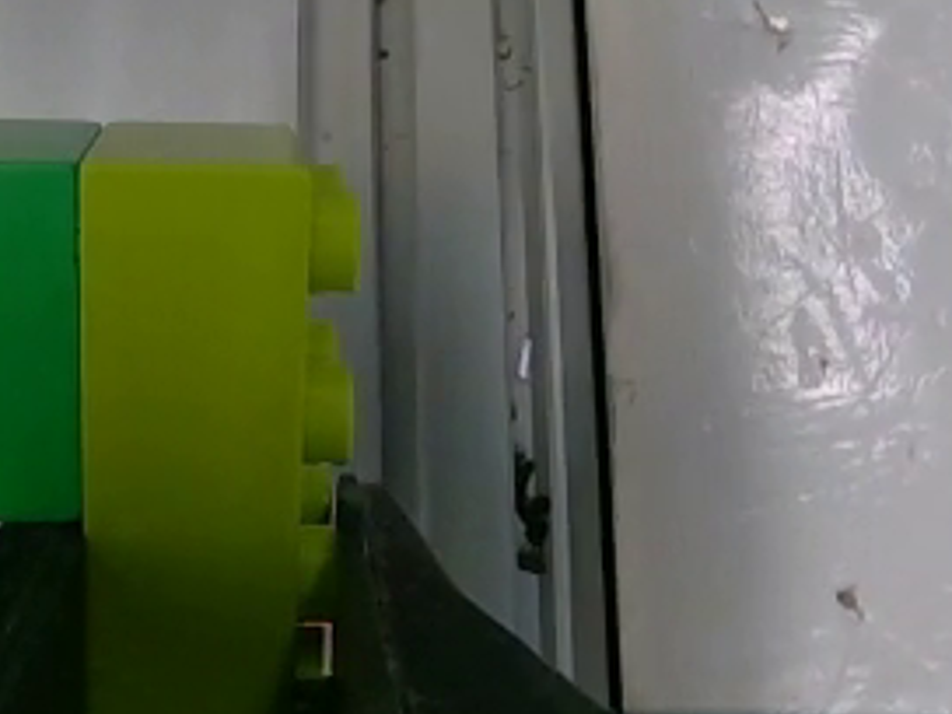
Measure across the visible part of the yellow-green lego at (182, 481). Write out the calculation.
Physical size ~ 2.4 cm
Edge pixels: (85, 481), (330, 481)
Size in pixels = 330 - 85 = 245 px
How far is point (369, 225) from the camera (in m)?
0.323
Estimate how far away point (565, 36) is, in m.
0.331
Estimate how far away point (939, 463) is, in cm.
28.1
